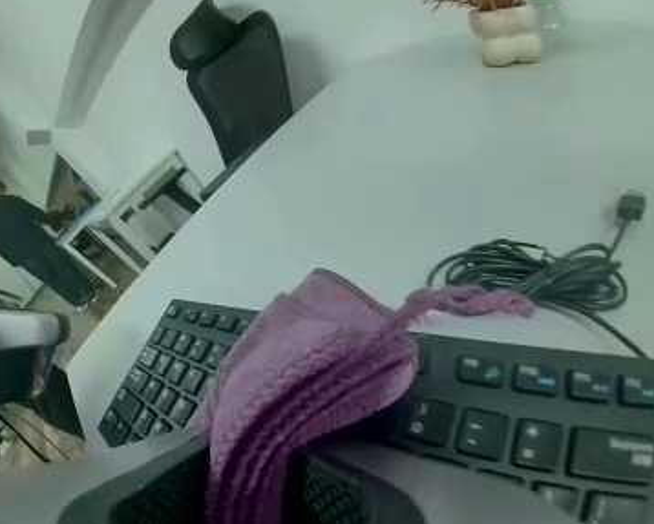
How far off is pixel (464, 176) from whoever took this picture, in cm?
approximately 20.9 centimeters
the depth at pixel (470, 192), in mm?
approximately 195 millimeters
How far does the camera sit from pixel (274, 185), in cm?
approximately 33.8 centimeters
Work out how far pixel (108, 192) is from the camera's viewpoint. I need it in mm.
approximately 1943 millimeters
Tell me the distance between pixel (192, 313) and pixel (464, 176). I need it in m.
approximately 0.228 meters
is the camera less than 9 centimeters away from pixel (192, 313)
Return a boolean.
false
